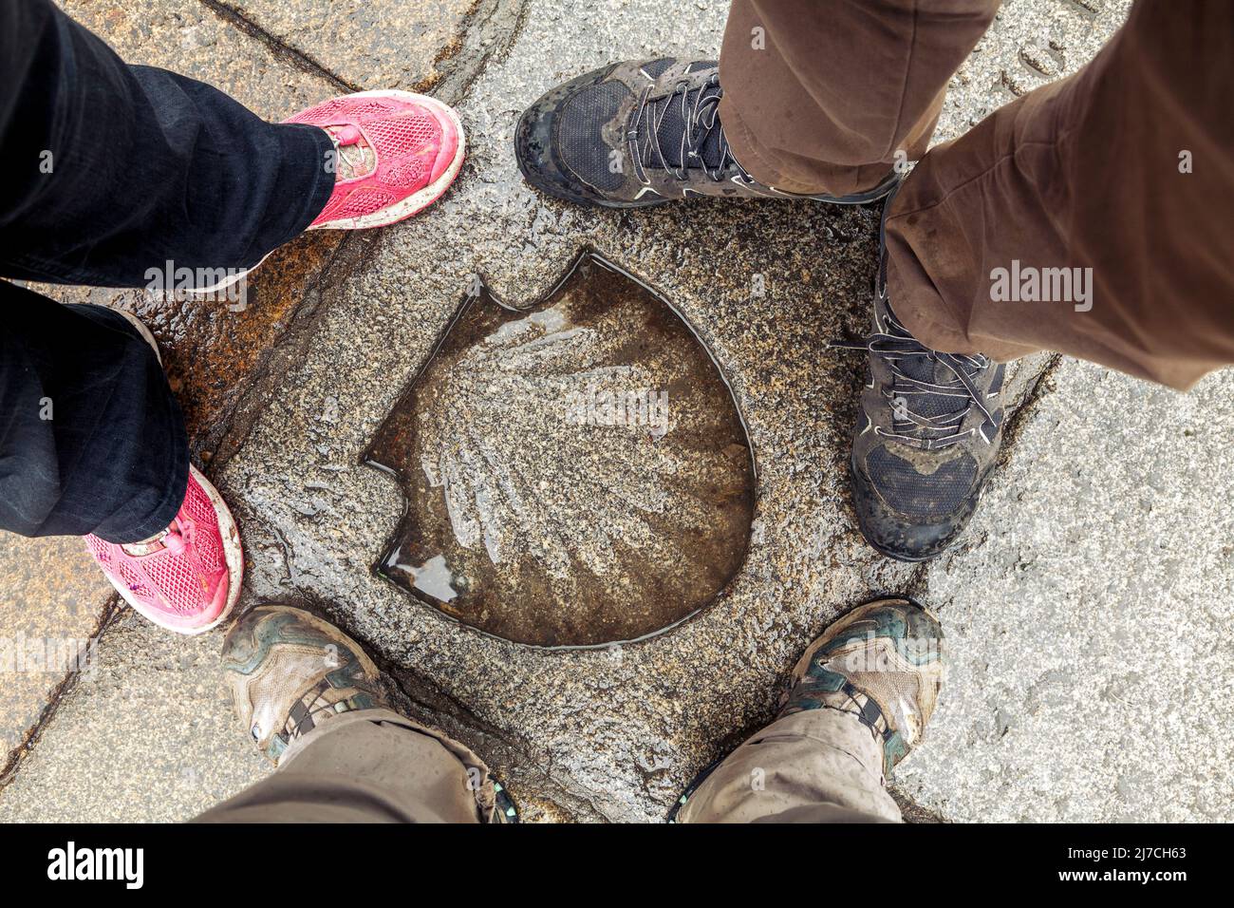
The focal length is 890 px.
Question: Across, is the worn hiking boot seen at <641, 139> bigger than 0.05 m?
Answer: Yes

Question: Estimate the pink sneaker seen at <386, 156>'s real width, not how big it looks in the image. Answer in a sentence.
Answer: A gripper closing on the pink sneaker seen at <386, 156> needs an opening of about 0.103 m.

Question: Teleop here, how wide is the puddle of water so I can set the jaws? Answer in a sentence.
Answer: The puddle of water has a width of 0.287 m.

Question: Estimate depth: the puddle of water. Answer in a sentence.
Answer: The puddle of water is at a depth of 0.694 m.

